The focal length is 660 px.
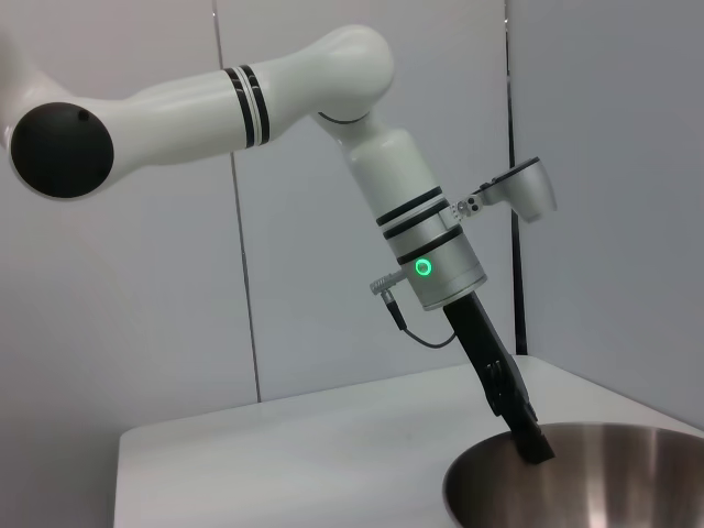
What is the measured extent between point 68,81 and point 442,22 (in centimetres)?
47.8

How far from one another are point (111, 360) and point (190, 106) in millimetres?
491

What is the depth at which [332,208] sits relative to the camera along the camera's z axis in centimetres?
89.7

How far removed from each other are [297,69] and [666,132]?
1.406ft

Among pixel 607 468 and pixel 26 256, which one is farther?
pixel 26 256

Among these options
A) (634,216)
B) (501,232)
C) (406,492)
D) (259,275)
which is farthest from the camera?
(501,232)

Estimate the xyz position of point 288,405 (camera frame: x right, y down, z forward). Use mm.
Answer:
(-94, 186, 885)

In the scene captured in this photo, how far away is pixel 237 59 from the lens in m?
0.821

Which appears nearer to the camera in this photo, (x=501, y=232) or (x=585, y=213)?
(x=585, y=213)

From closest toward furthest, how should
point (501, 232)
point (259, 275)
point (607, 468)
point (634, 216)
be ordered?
point (607, 468)
point (634, 216)
point (259, 275)
point (501, 232)

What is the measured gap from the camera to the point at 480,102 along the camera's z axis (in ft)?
3.090

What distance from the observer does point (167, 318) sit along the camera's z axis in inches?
33.42

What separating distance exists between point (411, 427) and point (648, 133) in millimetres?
419

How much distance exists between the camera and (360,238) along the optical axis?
917 mm

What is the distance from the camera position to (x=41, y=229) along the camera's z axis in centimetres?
78.6

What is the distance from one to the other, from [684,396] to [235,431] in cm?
51.4

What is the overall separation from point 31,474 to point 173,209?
14.43 inches

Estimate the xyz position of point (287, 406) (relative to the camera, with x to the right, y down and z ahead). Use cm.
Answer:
(-9.5, 18.7, 88.5)

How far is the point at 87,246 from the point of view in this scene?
80.5cm

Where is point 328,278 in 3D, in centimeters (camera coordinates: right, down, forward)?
(-4.3, 1.8, 91.1)

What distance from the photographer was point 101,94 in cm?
78.2

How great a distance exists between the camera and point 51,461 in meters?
0.827

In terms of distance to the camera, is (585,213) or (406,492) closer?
(406,492)
